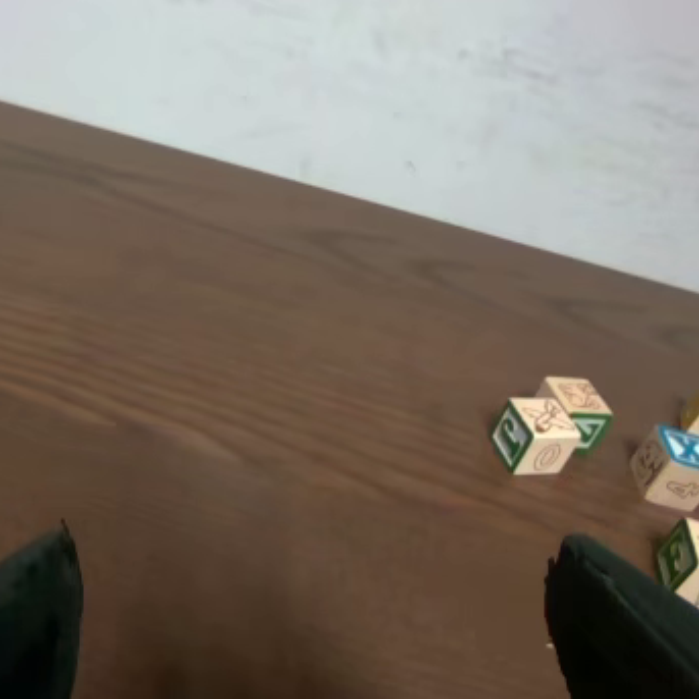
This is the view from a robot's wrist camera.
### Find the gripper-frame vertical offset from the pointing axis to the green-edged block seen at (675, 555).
down: 157 millimetres

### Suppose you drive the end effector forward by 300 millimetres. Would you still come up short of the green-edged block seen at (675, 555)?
no

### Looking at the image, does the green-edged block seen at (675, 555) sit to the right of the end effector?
yes

